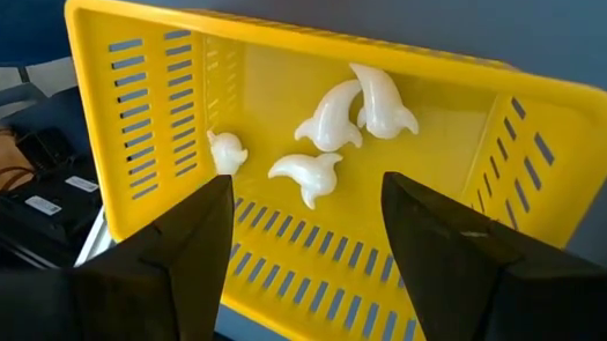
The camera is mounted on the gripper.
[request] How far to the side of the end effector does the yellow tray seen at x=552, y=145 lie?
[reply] Right 5.3 centimetres.
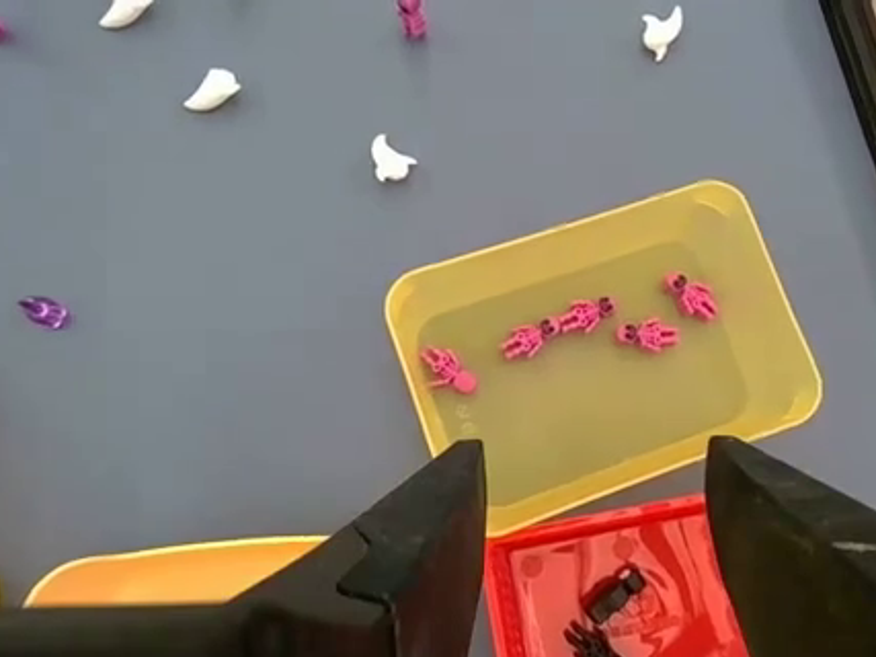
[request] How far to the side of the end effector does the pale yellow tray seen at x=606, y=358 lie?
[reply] Right 3.1 centimetres.
